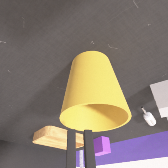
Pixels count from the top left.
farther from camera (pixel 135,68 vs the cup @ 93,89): pixel 135,68
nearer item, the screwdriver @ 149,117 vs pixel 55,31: pixel 55,31
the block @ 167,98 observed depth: 24cm
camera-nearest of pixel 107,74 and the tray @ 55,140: pixel 107,74
